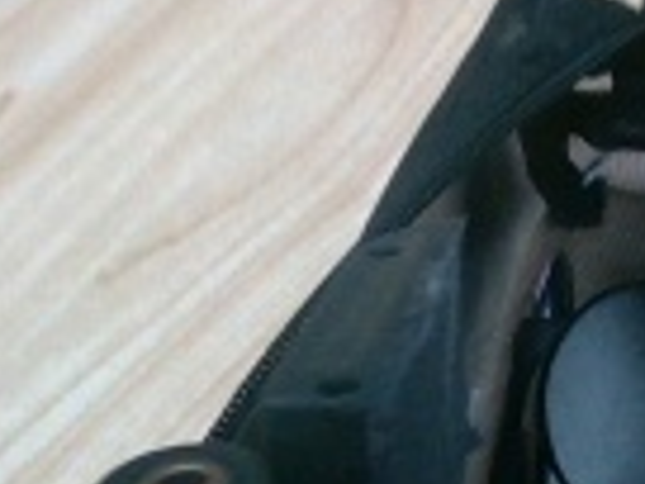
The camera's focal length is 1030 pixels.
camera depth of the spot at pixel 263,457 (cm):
8
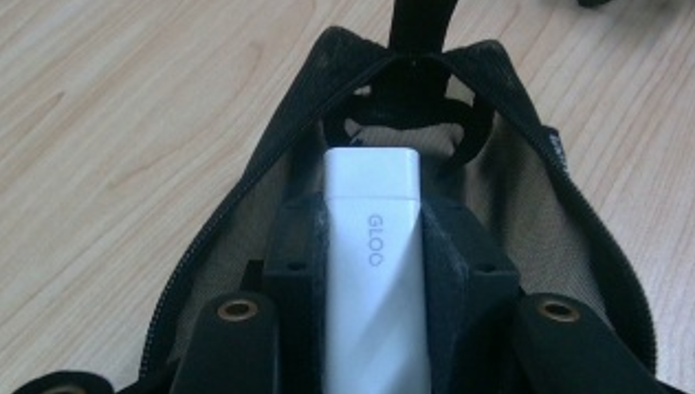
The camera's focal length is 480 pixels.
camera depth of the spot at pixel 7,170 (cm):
20
